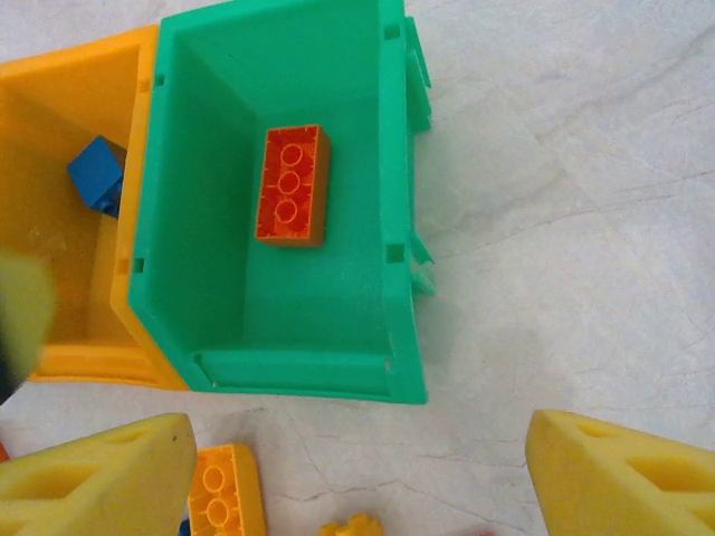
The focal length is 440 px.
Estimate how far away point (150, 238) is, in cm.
18.9
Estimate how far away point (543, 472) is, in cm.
8.6
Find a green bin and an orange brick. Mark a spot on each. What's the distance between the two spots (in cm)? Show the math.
Green bin: pixel (302, 374), depth ~ 19.7 cm
Orange brick: pixel (293, 184), depth ~ 23.8 cm
Offset in the image plane ~ 9.4 cm
Depth offset = 23.8 - 19.7 = 4.1 cm
Total distance = sqrt(offset in the image plane**2 + depth offset**2) = sqrt(9.4**2 + 4.1**2) = 10.3 cm
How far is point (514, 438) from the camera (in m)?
0.201
